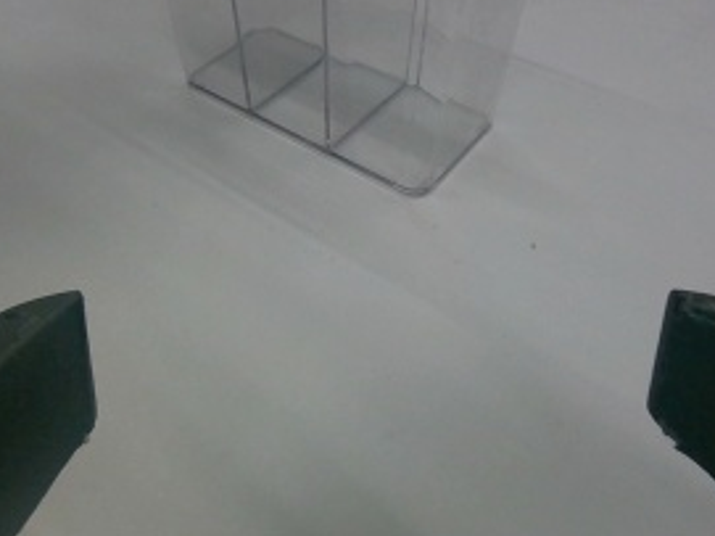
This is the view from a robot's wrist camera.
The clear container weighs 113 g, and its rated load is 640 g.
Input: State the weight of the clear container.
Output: 113 g
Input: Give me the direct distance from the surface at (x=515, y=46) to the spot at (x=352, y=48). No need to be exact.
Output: Approximately 0.13 m.
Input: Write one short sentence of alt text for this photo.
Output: A clear plastic container with compartments stands on a white surface, seen between two dark gripper jaws.
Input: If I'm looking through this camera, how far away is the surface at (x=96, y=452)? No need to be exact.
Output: It's about 0.15 m away.
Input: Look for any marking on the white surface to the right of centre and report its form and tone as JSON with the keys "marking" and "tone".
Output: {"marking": "small speck", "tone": "dark"}
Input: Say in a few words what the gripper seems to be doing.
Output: Approaching a clear divided container, jaws open
